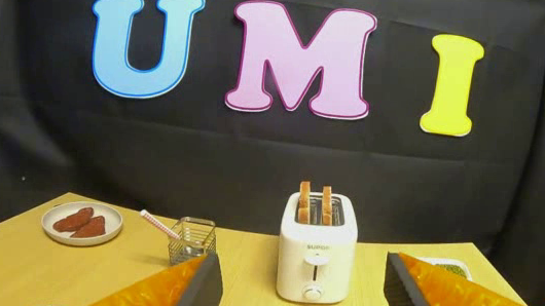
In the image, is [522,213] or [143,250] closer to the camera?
[143,250]

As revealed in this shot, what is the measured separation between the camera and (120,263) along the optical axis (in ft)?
1.91

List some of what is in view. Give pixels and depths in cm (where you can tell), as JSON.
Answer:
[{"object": "white toaster", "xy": [316, 247], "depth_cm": 47.9}, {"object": "square clear holder", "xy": [192, 239]}, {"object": "round plate", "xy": [82, 223], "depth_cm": 67.1}]

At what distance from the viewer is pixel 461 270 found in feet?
1.91

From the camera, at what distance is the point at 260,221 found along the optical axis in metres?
0.86

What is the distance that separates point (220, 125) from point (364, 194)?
407 mm

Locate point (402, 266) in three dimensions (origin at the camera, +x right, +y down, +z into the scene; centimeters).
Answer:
(5.3, 5.6, 12.7)

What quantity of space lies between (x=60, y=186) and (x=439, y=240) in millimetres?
1156

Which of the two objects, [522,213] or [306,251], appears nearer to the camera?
[306,251]

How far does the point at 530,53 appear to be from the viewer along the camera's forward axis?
28.43 inches

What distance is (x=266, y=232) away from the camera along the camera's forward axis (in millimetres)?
860

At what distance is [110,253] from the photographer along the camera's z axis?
2.002 ft

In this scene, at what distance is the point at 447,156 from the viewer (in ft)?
2.61

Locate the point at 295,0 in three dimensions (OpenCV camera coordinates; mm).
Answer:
(50, -426, 744)

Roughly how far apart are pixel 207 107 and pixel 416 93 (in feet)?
1.70

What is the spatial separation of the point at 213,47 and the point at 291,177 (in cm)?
41.0

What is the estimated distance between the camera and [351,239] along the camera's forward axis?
480 millimetres

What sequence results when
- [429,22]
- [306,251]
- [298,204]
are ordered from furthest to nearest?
[429,22], [298,204], [306,251]
